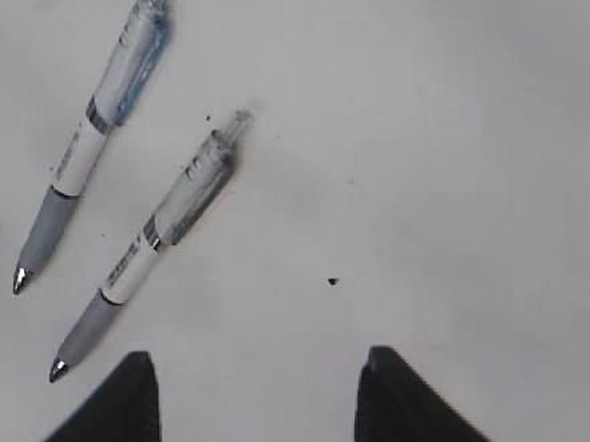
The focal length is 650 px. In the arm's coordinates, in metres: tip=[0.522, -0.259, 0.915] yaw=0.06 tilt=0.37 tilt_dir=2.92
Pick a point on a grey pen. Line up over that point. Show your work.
Grey pen: at (145, 34)
Spot straight below the gripper: (369, 195)
Offset right in the picture ≈ -0.086 m
Offset up in the picture ≈ 0.053 m
Picture right, in the arm's axes = (cos(yaw), sin(yaw)) = (cos(0.06), sin(0.06)) = (0.998, 0.060)
Picture up, in the arm's axes = (-sin(yaw), cos(yaw)) = (-0.060, 0.998)
Move = offset right · picture right + offset up · picture up = -0.086 · (0.998, 0.060) + 0.053 · (-0.060, 0.998) = (-0.089, 0.048) m
Goal = tip + move = (0.522, -0.259) + (-0.089, 0.048) = (0.433, -0.211) m
Length of the move = √((-0.089)² + 0.048²) = 0.101 m
Lined up to begin with (within 0.02 m)? 0.101 ≥ 0.02, so no
